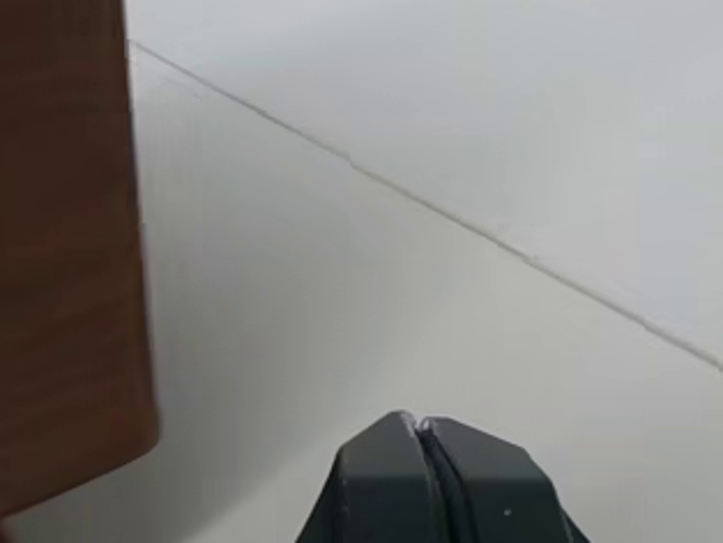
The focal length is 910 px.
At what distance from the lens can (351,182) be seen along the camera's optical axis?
26.7 centimetres

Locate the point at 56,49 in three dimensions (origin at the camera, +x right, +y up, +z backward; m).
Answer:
(-0.034, 0.024, -0.102)

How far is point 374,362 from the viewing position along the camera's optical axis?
0.689ft

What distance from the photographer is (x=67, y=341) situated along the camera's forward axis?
0.394 ft

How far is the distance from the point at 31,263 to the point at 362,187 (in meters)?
0.160

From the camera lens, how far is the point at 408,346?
0.704 feet

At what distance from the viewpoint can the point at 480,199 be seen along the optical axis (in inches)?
10.12

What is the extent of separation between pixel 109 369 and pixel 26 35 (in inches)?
1.85

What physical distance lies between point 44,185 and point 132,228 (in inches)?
0.52

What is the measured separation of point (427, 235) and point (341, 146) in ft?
0.168

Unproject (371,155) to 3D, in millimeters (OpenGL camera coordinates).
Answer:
(3, 34, -277)

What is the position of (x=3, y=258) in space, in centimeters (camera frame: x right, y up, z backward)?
(-4.4, 0.1, -11.0)

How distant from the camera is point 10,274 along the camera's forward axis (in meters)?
0.112

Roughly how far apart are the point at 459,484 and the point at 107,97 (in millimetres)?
63

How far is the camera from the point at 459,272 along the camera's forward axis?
0.235 metres

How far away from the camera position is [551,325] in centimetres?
21.9

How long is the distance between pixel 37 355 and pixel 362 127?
185 mm

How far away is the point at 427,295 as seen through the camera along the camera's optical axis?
0.229 metres
